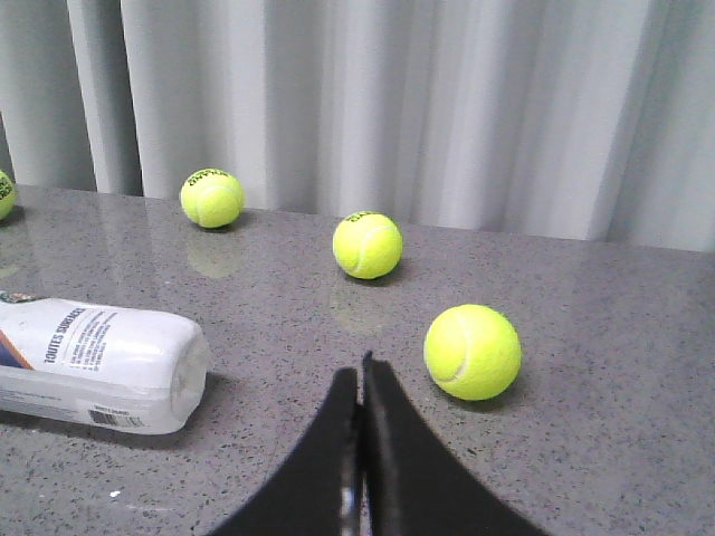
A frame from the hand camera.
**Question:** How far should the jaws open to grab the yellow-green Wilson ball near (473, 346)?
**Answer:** 2.6 in

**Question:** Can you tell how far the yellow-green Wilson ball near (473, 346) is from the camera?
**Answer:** 14.4 in

